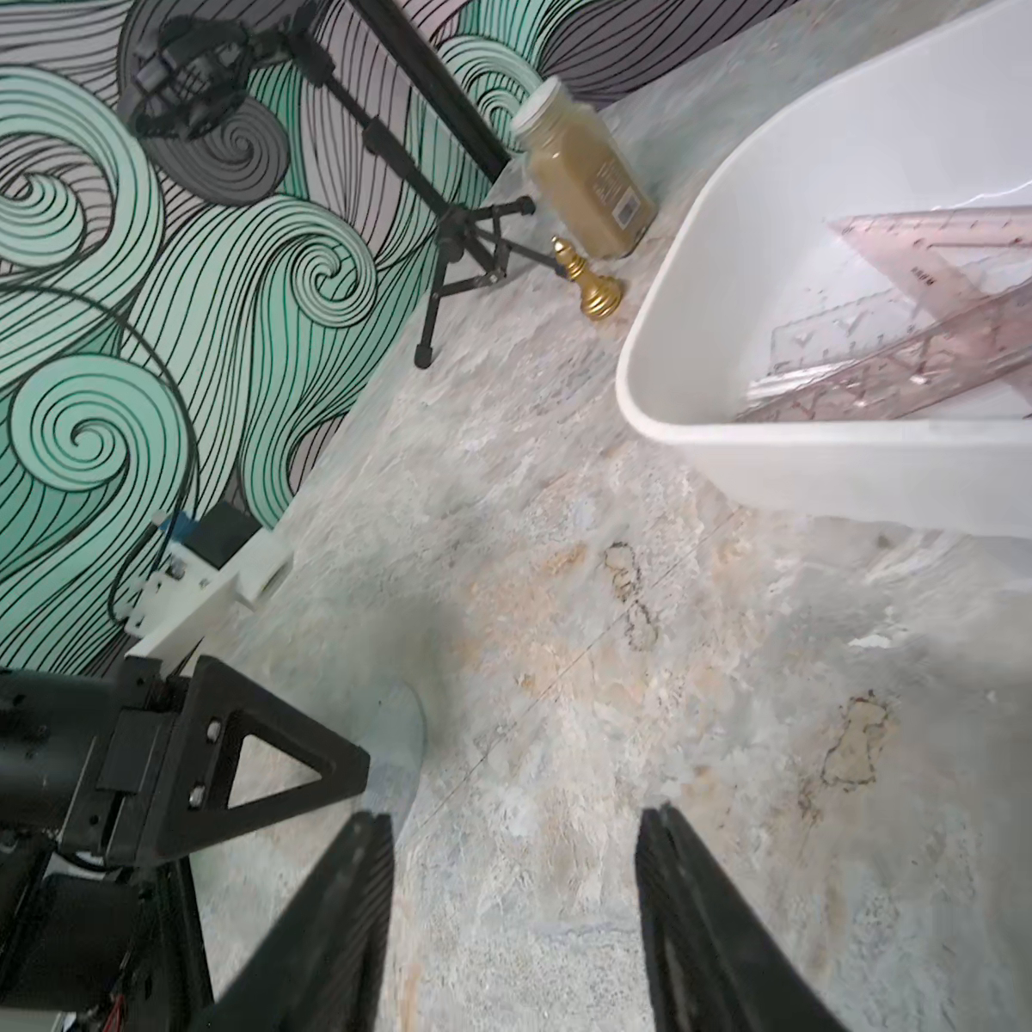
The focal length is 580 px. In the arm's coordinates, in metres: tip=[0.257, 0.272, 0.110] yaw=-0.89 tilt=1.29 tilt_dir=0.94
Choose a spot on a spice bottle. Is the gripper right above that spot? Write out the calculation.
Spice bottle: pixel (577, 169)
Going straight down, the gripper lands at: (776, 929)
Error right in the picture ≈ 0.008 m, after correcting for the viewing angle (in raw pixels, the point is left of the landing spot)
Error up in the picture ≈ 0.367 m
Picture right, in the arm's axes = (cos(yaw), sin(yaw)) = (cos(-0.89), sin(-0.89)) = (0.629, -0.777)
Picture up, in the arm's axes = (-sin(yaw), cos(yaw)) = (0.777, 0.629)
Move = error right × picture right + error up × picture up = 0.008 × (0.629, -0.777) + 0.367 × (0.777, 0.629) = (0.290, 0.225) m
Goal = tip + move = (0.257, 0.272) + (0.290, 0.225) = (0.547, 0.497) m
Distance to move = √(0.290² + 0.225²) = 0.367 m
Lined up (within 0.02 m)? 0.367 ≥ 0.02, so no
